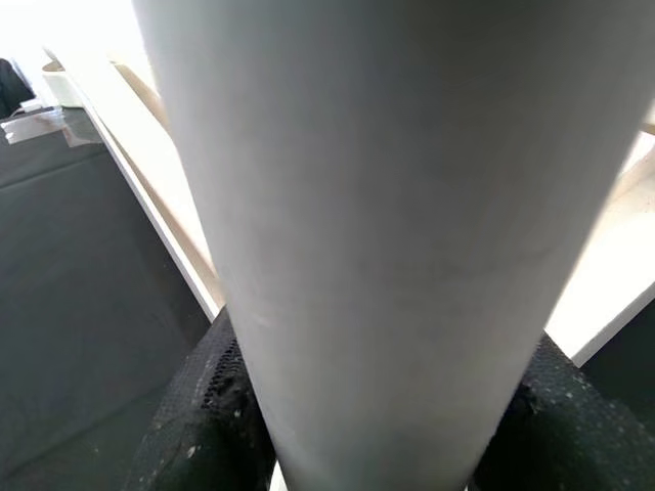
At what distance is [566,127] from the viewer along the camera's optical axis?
4.2 centimetres

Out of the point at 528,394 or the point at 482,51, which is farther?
the point at 528,394

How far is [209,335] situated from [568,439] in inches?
2.31

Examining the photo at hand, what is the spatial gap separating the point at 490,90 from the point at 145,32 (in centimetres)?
3.7

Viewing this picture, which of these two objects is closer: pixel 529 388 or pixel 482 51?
pixel 482 51

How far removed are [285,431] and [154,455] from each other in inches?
0.72

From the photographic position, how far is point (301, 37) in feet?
0.127

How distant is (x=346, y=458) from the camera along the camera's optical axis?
5.9 cm

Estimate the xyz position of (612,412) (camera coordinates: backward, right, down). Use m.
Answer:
(-0.061, 0.042, 0.025)

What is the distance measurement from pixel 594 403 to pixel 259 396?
0.050 metres

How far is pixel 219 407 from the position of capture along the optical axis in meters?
0.062

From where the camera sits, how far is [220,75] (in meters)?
0.043

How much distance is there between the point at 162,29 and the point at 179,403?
0.166 feet

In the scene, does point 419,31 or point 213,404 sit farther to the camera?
point 213,404

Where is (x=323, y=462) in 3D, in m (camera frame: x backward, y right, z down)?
(-0.061, -0.001, 0.032)

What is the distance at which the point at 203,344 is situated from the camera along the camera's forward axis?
0.240ft

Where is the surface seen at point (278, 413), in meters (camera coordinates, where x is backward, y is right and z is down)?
(-0.061, -0.007, 0.025)

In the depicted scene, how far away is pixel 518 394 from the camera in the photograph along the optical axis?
6.3 centimetres

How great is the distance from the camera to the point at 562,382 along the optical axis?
0.064 metres

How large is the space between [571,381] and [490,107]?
0.048 m

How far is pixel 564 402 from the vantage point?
0.062m
